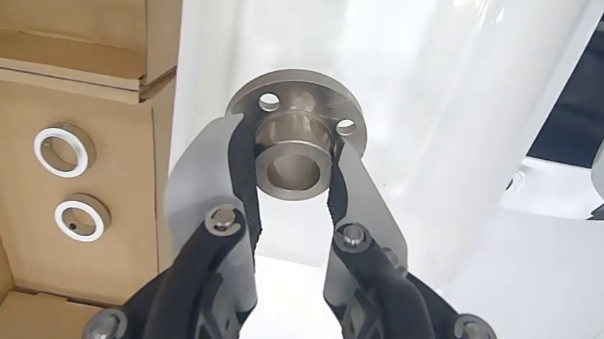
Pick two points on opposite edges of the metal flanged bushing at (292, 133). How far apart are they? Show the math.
Real size: about 4.4 cm
Opposite edges: (255, 149), (358, 106)
Size in pixels = sqrt((358 - 255)^2 + (149 - 106)^2) = 112 px
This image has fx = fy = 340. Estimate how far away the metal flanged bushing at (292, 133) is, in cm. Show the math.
Depth = focal length * real size / size in pixels = 340 * 4.4 / 112 = 13.4 cm
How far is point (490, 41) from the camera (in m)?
0.250
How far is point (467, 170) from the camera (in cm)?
29.6
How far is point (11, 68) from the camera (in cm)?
21.3
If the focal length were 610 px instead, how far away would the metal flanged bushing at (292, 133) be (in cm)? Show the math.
Depth = focal length * real size / size in pixels = 610 * 4.4 / 112 = 24.0 cm
